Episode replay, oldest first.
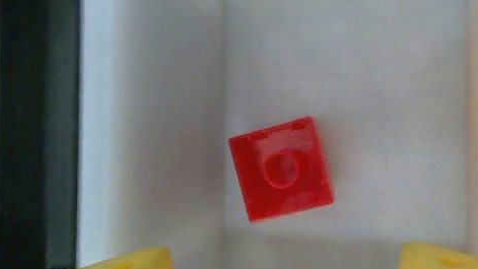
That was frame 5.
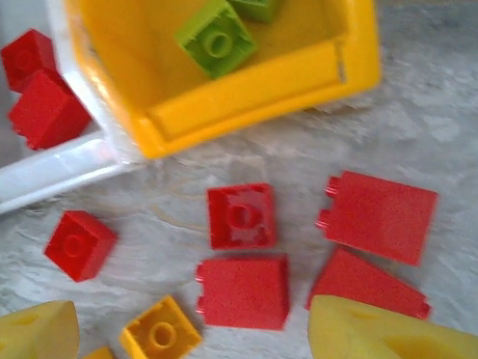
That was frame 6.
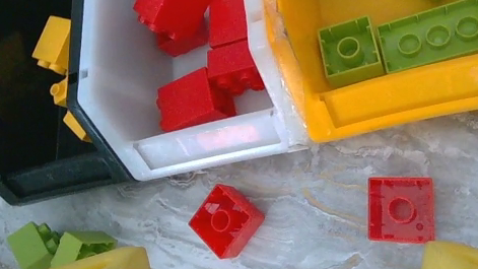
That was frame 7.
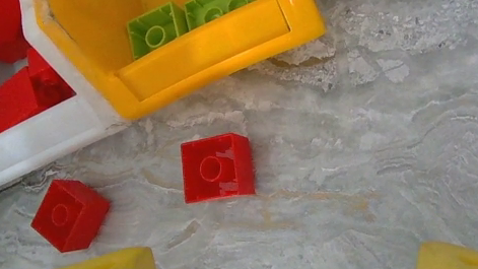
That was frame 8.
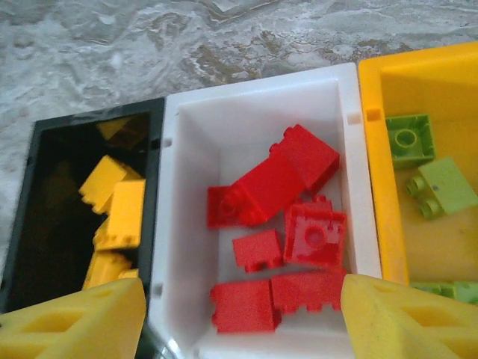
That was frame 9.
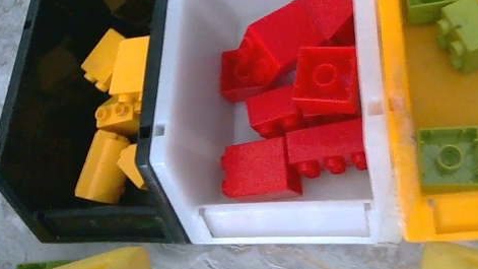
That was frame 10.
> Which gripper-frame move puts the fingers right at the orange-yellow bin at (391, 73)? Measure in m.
right: 0.049 m, up: 0.013 m, forward: 0.097 m
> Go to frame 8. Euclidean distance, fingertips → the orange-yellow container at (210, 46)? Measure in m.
approximately 0.129 m
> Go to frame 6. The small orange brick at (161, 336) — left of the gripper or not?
yep
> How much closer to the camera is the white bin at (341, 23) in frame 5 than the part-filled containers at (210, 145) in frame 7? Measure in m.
0.070 m
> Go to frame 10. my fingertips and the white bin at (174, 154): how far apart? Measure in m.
approximately 0.130 m
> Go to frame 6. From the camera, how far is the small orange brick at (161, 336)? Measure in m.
approximately 0.206 m
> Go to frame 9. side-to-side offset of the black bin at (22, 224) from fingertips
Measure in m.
left: 0.158 m
